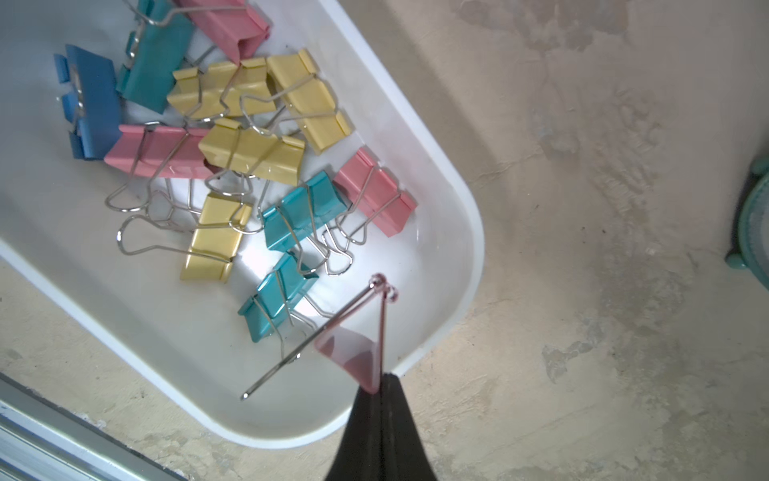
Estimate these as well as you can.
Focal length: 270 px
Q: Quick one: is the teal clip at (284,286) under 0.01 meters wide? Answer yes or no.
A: no
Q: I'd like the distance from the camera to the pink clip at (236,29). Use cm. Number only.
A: 14.7
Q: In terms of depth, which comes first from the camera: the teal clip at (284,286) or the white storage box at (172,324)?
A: white storage box
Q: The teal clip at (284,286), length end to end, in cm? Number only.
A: 4.7
